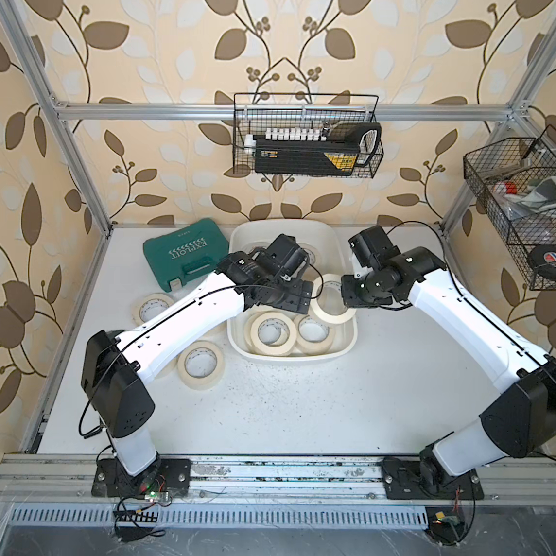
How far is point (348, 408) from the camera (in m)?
0.855
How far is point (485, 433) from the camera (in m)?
0.494
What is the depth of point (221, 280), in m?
0.532
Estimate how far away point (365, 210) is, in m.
1.213
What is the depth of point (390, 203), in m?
1.202
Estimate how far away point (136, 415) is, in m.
0.462
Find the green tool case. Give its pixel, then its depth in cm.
(177, 256), 108.5 cm
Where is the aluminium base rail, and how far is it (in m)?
(226, 490), 0.743 m
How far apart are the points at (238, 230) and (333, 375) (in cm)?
50.1
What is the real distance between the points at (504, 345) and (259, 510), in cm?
56.5
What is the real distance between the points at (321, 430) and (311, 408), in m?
0.051
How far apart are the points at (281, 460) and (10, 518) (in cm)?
55.2
